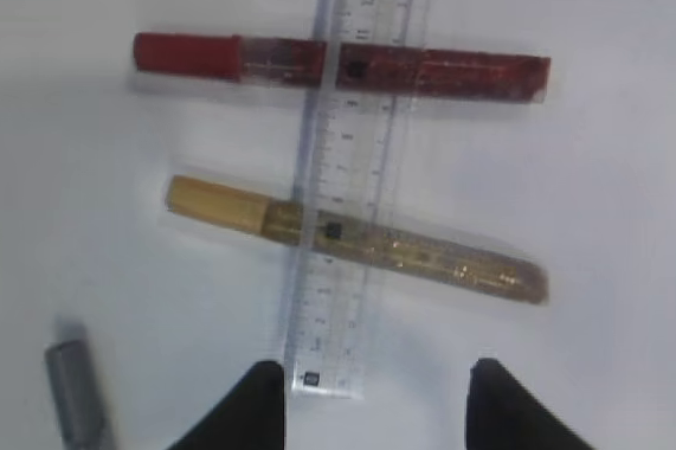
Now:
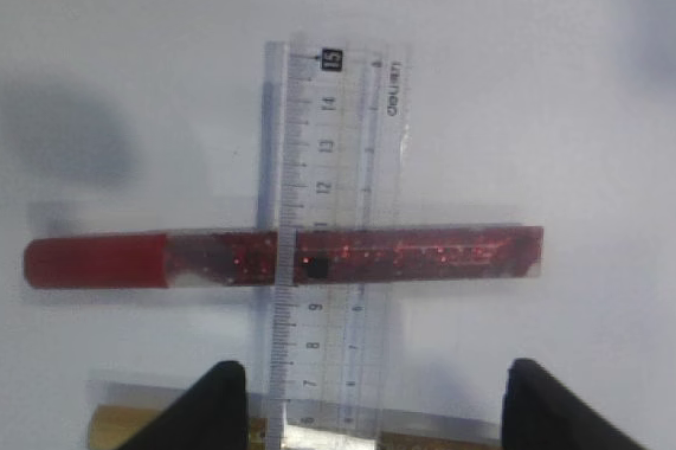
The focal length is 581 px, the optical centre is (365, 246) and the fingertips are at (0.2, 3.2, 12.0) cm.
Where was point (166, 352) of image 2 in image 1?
[233, 134]
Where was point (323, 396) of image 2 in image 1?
[352, 181]
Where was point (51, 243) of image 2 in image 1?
[152, 36]
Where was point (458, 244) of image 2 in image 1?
[475, 63]
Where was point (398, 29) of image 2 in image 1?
out of view
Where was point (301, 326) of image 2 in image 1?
[339, 118]
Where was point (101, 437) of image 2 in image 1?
[178, 196]
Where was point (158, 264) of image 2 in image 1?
[232, 59]
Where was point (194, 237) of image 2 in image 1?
[262, 39]
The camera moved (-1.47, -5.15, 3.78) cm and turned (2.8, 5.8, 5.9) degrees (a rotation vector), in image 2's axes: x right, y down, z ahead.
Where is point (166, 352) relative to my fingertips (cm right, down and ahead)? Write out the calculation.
In image 1: (233, 134)
Lens distortion: small
With the camera's turn undone = (233, 134) rotated by (-2.8, -5.8, -5.9) degrees = (161, 178)
Disparity in y = 178 - 352 = -174 px
Pixels from centre = 178 - 246 = -68 px
Depth = (focal length · move down - pixels from centre · move ahead) / disparity = (581 · (-5.15) - (-68) · 3.78) / (-174) = (-2992.15 - (-257.04)) / (-174) = -2735.11 / (-174) = 15.7 cm
Right of the camera = (x - centre x) · depth / focal length = (166 - 365) · 15.7 / 581 = -5.4 cm
Down from the camera = (y - centre y) · depth / focal length = (352 - 246) · 15.7 / 581 = 2.9 cm
Offset = (right, down, depth) - fingertips = (-5.4, 2.9, 15.7) - (0.2, 3.2, 12.0) = (-5.6, -0.3, 3.7) cm
Would closing now pinch that exact spot? no
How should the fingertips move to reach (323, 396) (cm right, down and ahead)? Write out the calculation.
In image 1: (352, 181)
Lens distortion: small
With the camera's turn undone = (352, 181) rotated by (-2.8, -5.8, -5.9) degrees = (288, 214)
Disparity in y = 214 - 396 = -182 px
Pixels from centre = 214 - 246 = -32 px
Depth = (focal length · move down - pixels from centre · move ahead) / disparity = (581 · (-5.15) - (-32) · 3.78) / (-182) = (-2992.15 - (-120.96)) / (-182) = -2871.19 / (-182) = 15.8 cm
Right of the camera = (x - centre x) · depth / focal length = (323 - 365) · 15.8 / 581 = -1.1 cm
Down from the camera = (y - centre y) · depth / focal length = (396 - 246) · 15.8 / 581 = 4.1 cm
Offset = (right, down, depth) - fingertips = (-1.1, 4.1, 15.8) - (0.2, 3.2, 12.0) = (-1.3, 0.9, 3.8) cm
Would closing now pinch that exact spot? no
